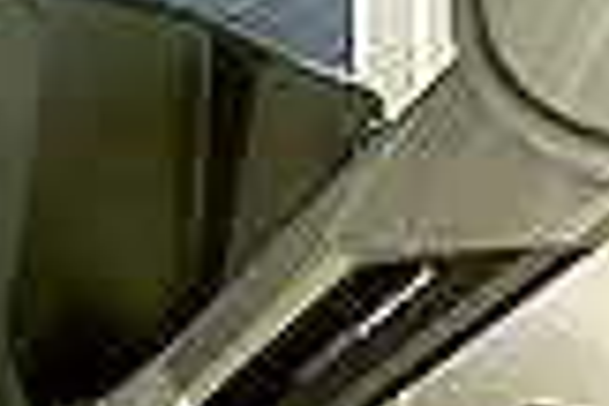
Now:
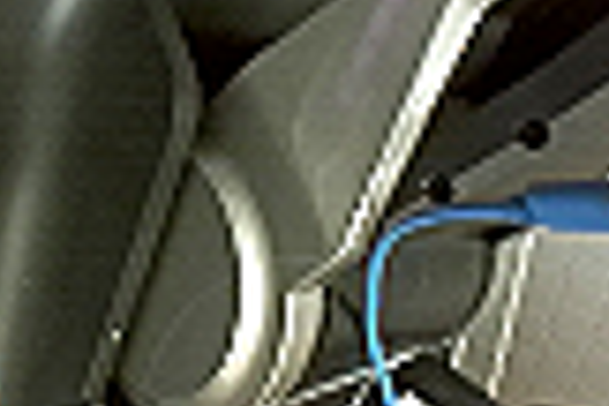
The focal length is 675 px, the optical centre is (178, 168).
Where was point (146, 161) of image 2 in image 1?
out of view
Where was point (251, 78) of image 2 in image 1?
out of view
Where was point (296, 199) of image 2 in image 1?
out of view
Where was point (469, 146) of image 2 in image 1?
out of view
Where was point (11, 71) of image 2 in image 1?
out of view
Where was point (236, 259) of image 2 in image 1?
out of view
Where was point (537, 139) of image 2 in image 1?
out of view
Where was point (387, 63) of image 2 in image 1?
out of view
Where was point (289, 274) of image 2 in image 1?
out of view
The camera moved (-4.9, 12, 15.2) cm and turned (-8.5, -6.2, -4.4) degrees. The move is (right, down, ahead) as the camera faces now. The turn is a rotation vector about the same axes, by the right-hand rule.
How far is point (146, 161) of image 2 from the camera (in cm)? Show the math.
Same point in image 1: out of view, so can't triangulate
Depth ≈ 23.6 cm
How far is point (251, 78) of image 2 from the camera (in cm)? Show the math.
Same point in image 1: out of view, so can't triangulate
Depth ≈ 23.7 cm
